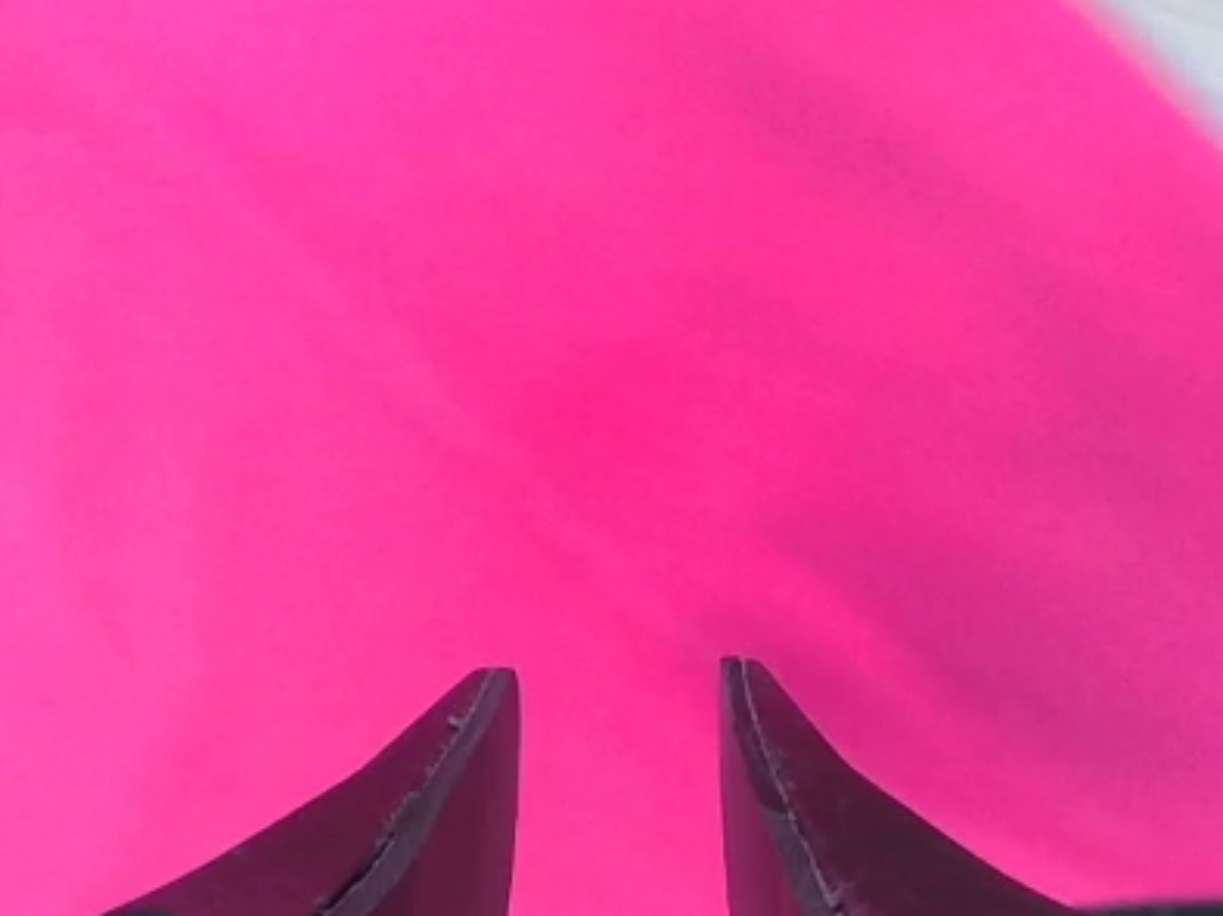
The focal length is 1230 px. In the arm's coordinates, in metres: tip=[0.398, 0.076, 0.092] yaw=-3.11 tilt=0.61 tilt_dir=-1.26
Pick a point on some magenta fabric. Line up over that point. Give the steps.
Magenta fabric: at (290, 249)
Spot straight below the gripper: (697, 543)
Gap right in the image ≈ -0.068 m
Gap up in the image ≈ 0.048 m
Image right, in the arm's axes = (cos(yaw), sin(yaw)) = (cos(-3.11), sin(-3.11)) = (-1.000, -0.032)
Image up, in the arm's axes = (-sin(yaw), cos(yaw)) = (0.032, -1.000)
Move = gap right × image right + gap up × image up = -0.068 × (-1.000, -0.032) + 0.048 × (0.032, -1.000) = (0.070, -0.046) m
Goal = tip + move = (0.398, 0.076) + (0.070, -0.046) = (0.468, 0.030) m
Length of the move = √(0.070² + (-0.046)²) = 0.084 m
Already lined up (within 0.02 m)? 0.084 ≥ 0.02, so no
